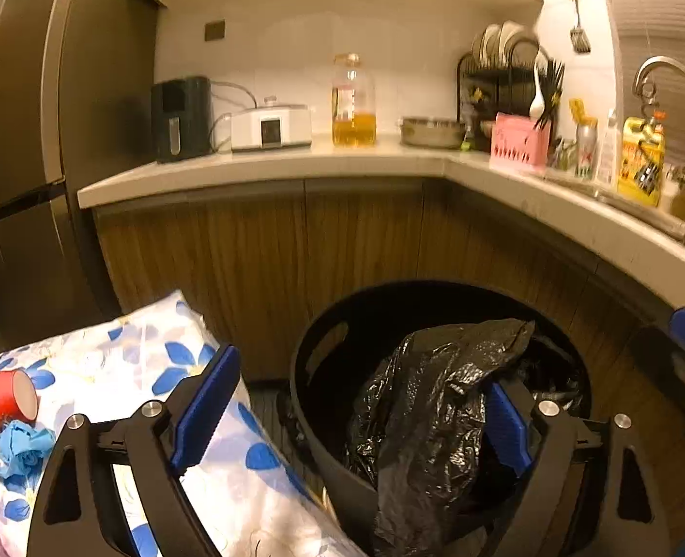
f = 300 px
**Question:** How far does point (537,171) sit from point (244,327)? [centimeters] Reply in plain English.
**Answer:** Point (537,171) lies at a distance from point (244,327) of about 88.3 centimeters.

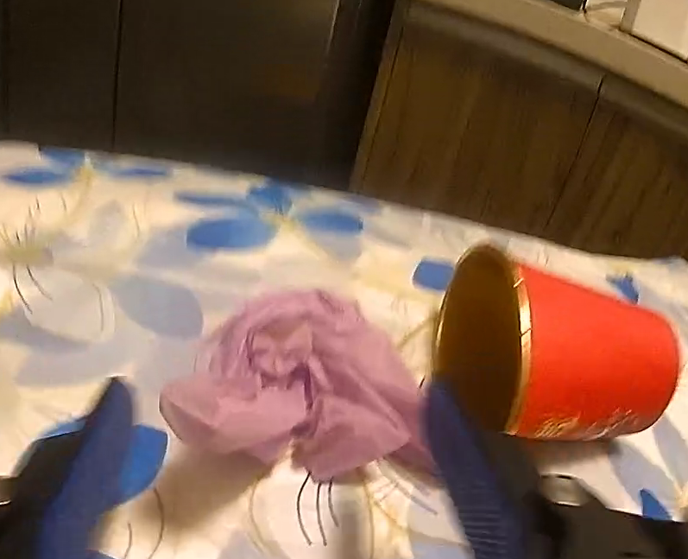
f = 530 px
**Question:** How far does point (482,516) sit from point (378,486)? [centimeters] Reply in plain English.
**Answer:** Point (482,516) lies at a distance from point (378,486) of about 7.5 centimeters.

